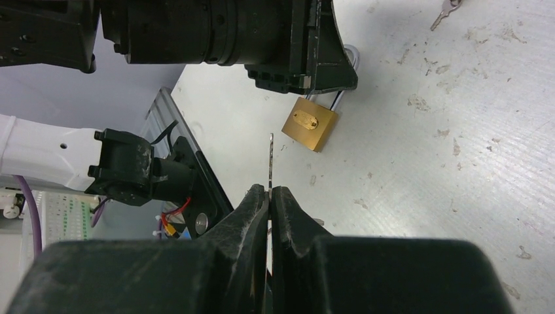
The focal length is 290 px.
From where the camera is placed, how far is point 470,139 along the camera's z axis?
0.209 meters

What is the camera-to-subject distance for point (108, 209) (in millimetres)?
705

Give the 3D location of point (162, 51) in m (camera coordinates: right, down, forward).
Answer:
(-0.069, -0.065, 0.173)

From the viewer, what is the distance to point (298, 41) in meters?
0.205

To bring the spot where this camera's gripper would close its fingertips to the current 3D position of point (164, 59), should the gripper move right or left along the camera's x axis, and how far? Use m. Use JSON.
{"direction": "left", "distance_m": 0.067}

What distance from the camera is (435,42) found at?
24.3 centimetres

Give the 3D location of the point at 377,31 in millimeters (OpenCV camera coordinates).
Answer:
(104, -127, 287)

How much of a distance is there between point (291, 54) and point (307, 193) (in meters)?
0.150

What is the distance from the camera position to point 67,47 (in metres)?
0.151

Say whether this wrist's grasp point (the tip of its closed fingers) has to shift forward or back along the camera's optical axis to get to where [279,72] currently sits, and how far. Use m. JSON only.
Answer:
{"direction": "forward", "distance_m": 0.071}

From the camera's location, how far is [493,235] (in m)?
0.187

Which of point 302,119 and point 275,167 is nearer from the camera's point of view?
point 302,119

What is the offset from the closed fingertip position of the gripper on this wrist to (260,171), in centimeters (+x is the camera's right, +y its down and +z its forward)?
(-1.6, 0.0, 21.1)

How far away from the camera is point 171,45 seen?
17.2cm

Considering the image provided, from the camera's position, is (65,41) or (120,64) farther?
(120,64)

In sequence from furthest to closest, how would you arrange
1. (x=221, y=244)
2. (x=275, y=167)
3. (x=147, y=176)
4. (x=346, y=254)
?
(x=147, y=176)
(x=275, y=167)
(x=221, y=244)
(x=346, y=254)

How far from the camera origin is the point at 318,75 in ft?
0.809

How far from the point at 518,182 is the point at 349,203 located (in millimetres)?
123

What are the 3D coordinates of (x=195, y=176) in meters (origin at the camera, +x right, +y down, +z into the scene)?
(-0.124, 0.031, 0.441)

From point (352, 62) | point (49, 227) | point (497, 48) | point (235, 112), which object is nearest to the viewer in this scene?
point (497, 48)

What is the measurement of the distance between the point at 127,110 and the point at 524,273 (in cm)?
69.8

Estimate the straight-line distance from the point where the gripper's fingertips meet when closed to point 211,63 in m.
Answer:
0.108

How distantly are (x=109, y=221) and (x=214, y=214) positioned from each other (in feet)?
1.439

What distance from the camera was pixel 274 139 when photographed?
1.166 ft

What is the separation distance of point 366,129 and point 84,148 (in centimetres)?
31.5

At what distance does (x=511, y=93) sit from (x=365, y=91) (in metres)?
0.115

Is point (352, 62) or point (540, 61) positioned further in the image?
point (352, 62)
